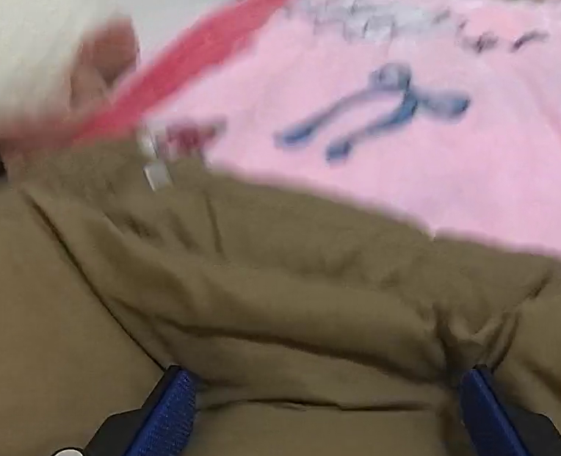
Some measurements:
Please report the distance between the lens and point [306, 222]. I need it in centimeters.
The camera is 18.0 centimeters from point [306, 222].
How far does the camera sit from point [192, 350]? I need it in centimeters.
Its depth is about 15.2 centimeters.
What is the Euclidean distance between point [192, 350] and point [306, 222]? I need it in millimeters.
It comes to 67 millimeters.
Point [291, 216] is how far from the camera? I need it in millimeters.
That's 184 millimeters.
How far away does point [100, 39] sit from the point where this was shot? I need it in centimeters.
48.6 centimeters, roughly.
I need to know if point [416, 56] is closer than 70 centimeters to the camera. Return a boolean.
true
